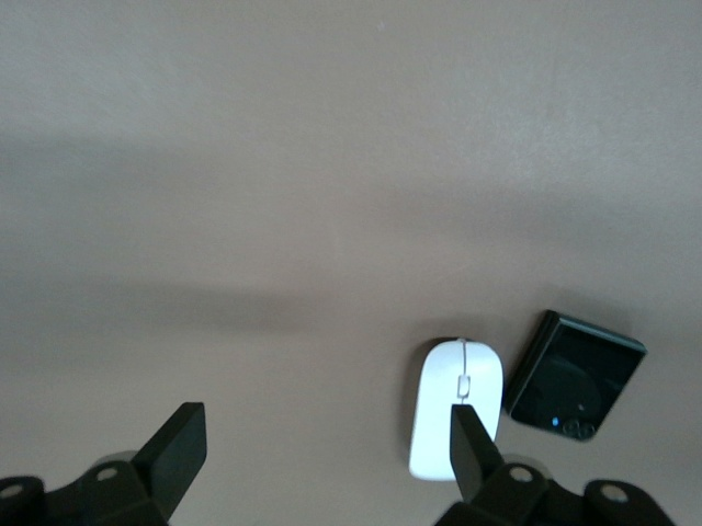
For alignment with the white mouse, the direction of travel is right.
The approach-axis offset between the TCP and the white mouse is 10.8 centimeters.
